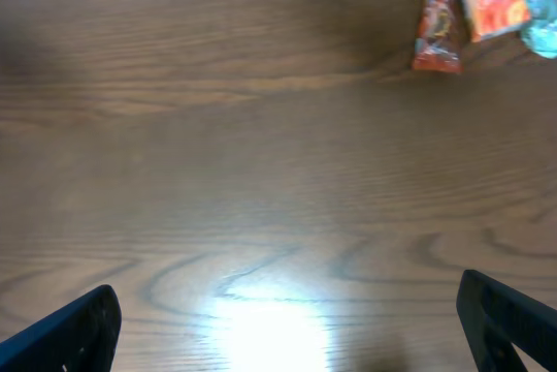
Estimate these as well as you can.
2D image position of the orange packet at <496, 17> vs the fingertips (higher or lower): higher
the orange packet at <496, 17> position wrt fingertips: right by 22.7 cm, then up by 8.7 cm, then forward by 32.2 cm
